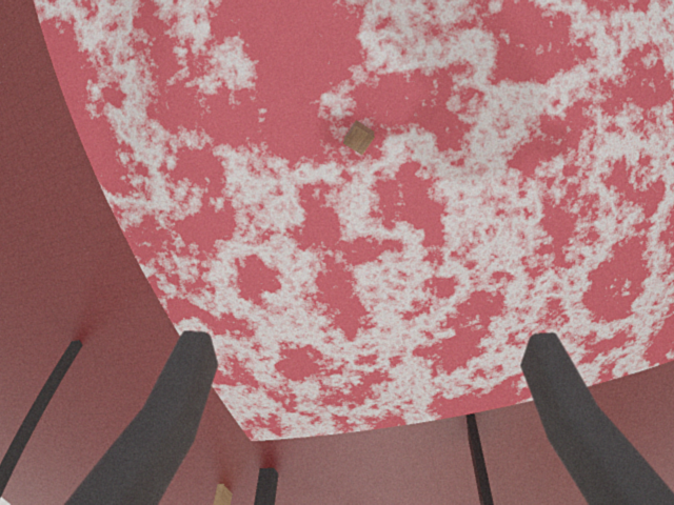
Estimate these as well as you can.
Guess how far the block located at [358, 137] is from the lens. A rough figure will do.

approximately 326 mm

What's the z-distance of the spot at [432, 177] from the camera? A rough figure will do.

approximately 359 mm

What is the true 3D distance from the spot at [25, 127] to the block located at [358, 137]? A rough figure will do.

approximately 1317 mm

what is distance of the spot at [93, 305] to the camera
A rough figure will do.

approximately 1473 mm

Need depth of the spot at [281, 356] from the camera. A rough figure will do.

approximately 482 mm

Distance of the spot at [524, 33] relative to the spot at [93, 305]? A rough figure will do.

approximately 1646 mm

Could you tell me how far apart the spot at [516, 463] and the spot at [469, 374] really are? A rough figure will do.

approximately 1892 mm

